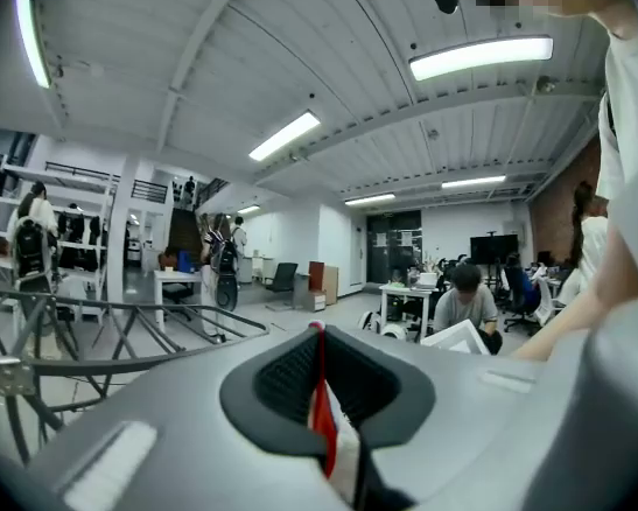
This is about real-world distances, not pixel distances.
> Straight-line distance, the point at x=350, y=97 to the point at x=319, y=306? Answer in a sentence.
The actual distance between the point at x=350, y=97 and the point at x=319, y=306 is close to 3.48 m.
> Which is nearer to us in this shot, the point at x=385, y=180 or the point at x=334, y=243? Answer in a sentence.
Of the point at x=385, y=180 and the point at x=334, y=243, nearest the camera position is the point at x=385, y=180.
> distance camera the point at x=339, y=169
Answer in a sentence.
The camera is separated from the point at x=339, y=169 by 3.31 m.
> does the point at x=319, y=306 sit further than 2 m away from the lens
Yes.
> distance camera the point at x=236, y=165
Answer in a sentence.
In camera coordinates, the point at x=236, y=165 has a depth of 3.13 m.
> Is the distance from the camera to the point at x=350, y=97 greater than the distance to the point at x=415, y=166?
No.
